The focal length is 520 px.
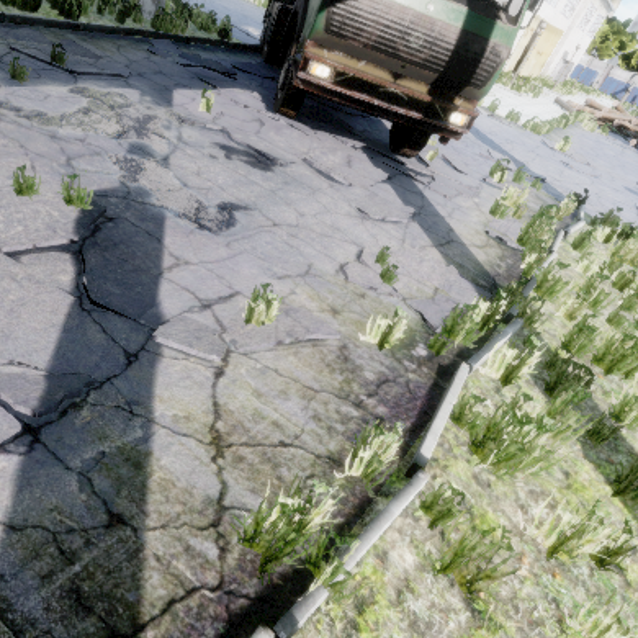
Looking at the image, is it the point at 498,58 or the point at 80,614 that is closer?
the point at 80,614

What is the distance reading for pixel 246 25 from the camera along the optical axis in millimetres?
17277

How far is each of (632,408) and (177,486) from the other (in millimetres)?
4205

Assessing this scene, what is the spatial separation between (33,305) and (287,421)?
73.8 inches

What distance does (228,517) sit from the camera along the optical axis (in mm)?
2697

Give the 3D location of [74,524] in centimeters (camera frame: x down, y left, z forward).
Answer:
(97, 116, 233)

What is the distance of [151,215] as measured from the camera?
16.3 feet

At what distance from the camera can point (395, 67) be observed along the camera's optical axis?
316 inches

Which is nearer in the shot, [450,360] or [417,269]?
[450,360]

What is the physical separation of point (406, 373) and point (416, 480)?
1288 mm

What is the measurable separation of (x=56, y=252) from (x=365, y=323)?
270 cm

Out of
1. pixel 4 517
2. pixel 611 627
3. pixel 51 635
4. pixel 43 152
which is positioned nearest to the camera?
pixel 51 635

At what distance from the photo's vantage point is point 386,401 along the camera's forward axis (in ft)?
13.2

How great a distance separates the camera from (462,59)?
802cm

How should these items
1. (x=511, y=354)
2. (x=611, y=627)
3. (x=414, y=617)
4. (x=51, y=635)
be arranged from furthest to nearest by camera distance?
(x=511, y=354) → (x=611, y=627) → (x=414, y=617) → (x=51, y=635)

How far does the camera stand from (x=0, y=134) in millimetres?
5130

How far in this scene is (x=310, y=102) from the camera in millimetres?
11197

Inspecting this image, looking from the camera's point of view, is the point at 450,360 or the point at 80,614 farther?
the point at 450,360

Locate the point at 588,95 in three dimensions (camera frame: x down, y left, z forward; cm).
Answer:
(-2333, -2781, 5935)

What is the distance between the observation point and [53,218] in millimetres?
4126

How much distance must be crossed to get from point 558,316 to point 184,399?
5088 mm

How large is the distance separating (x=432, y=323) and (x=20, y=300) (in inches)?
142

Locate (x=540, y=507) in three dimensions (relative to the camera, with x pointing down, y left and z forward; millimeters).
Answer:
(1301, -1493, 3737)
